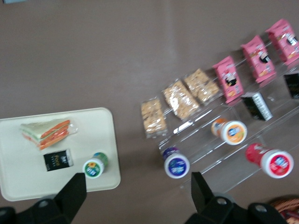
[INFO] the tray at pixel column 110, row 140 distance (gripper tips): 0.439 metres
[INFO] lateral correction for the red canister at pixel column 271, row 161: right
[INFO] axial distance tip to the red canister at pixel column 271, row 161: 0.196 metres
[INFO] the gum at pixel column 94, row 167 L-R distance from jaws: 0.146 metres to the left
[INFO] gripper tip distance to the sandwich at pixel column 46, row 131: 0.433 metres
